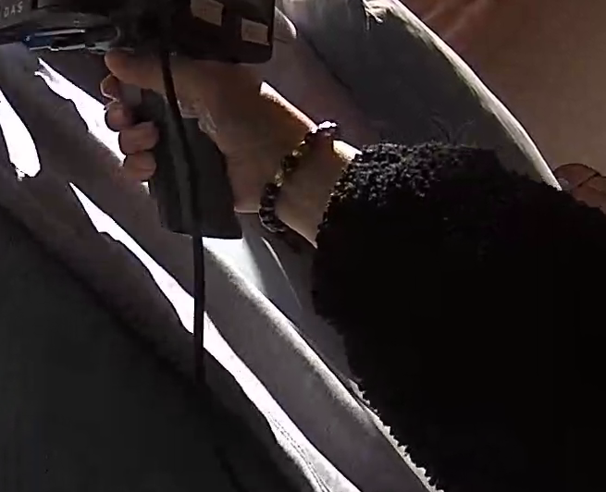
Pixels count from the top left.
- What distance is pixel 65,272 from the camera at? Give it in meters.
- It's roughly 0.287 meters from the lens.
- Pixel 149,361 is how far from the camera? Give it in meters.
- Roughly 0.288 meters from the viewpoint.
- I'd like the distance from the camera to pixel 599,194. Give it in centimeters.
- Its depth is about 174.2 centimeters.
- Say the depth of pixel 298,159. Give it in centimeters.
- 34.0 centimeters.
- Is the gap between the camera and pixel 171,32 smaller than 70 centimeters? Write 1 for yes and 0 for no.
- 1
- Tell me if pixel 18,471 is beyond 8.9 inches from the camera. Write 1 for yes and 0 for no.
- 0
